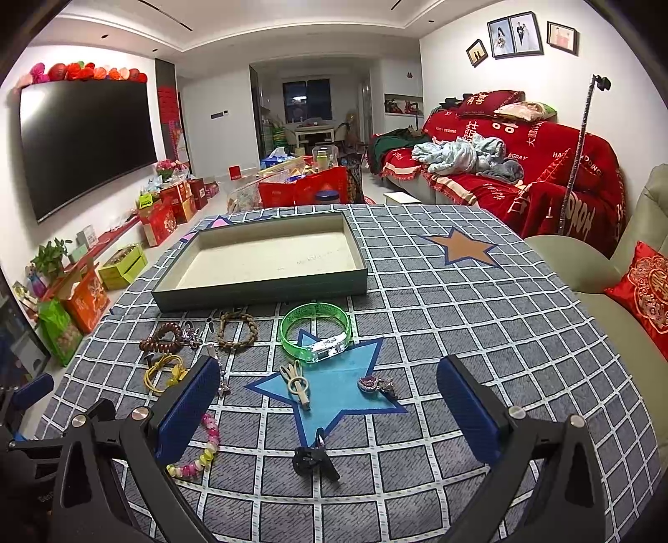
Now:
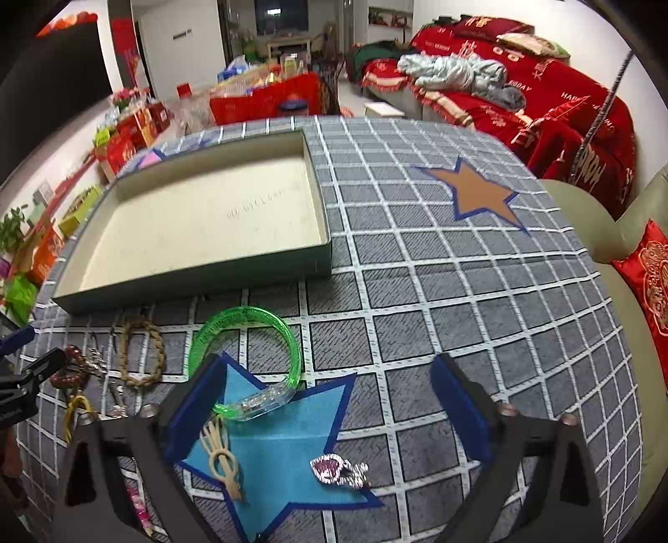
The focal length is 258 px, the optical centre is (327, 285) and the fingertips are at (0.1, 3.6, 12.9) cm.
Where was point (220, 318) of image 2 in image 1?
[298, 310]
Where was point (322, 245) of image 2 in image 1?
[362, 270]
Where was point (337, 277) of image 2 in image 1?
[370, 294]
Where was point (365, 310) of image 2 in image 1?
[387, 308]
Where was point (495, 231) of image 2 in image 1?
[474, 269]
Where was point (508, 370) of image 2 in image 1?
[484, 339]
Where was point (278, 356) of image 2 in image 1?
[336, 330]
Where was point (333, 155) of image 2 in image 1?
[363, 230]
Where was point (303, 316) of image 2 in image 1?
[350, 311]
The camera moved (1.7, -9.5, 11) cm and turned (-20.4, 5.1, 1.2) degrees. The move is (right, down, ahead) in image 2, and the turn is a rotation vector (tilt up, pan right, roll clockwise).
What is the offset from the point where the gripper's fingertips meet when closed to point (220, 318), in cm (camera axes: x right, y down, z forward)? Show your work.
Match in image 1: (298, 310)
Lens distortion: small
Without the rotation = (298, 310) rotated by (20.4, -5.1, -1.2) degrees = (273, 217)
Disparity in y = 217 − 318 = -101 px
Pixels from centre = 217 − 285 = -68 px
Depth = (focal length × move down − pixels from centre × move ahead) ÷ disparity = (258 × (-9.5) − (-68) × 11) ÷ (-101) = (-2451 − (-748)) ÷ (-101) = -1703 ÷ (-101) = 16.9 cm
Right of the camera ≈ -7.4 cm
Down from the camera ≈ 2.3 cm
From the fingertips = (right, down, depth) − fingertips = (-7.4, 2.3, 16.9) − (0.1, 3.6, 12.9) = (-7.5, -1.3, 4.0) cm
Between the fingers? no
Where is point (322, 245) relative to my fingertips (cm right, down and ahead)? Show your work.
Match in image 1: (362, 270)
Lens distortion: small
Without the rotation = (362, 270) rotated by (20.4, -5.1, -1.2) degrees = (339, 172)
Disparity in y = 172 − 245 = -73 px
Pixels from centre = 172 − 285 = -113 px
Depth = (focal length × move down − pixels from centre × move ahead) ÷ disparity = (258 × (-9.5) − (-113) × 11) ÷ (-73) = (-2451 − (-1243)) ÷ (-73) = -1208 ÷ (-73) = 16.5 cm
Right of the camera = (x − centre x) × depth ÷ focal length = (322 − 327) × 16.5 ÷ 258 = -0.3 cm
Down from the camera = (y − centre y) × depth ÷ focal length = (245 − 285) × 16.5 ÷ 258 = -2.6 cm
From the fingertips = (right, down, depth) − fingertips = (-0.3, -2.6, 16.5) − (0.1, 3.6, 12.9) = (-0.4, -6.2, 3.6) cm
Between the fingers? no
